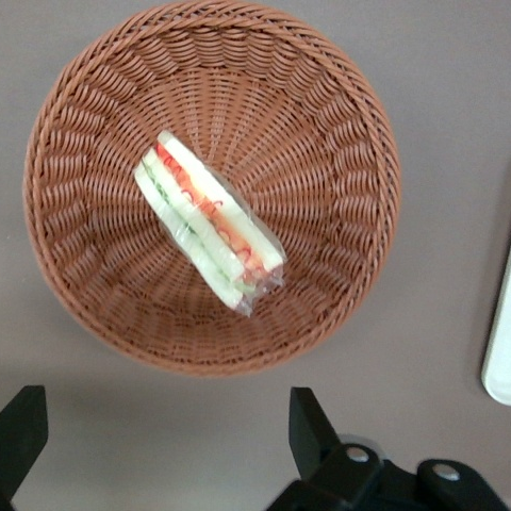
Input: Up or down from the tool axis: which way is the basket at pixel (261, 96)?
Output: It's up.
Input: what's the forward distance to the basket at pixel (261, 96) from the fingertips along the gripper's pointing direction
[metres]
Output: Looks like 0.201 m.
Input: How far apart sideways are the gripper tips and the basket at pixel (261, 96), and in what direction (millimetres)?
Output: Maybe 62 mm to the right.
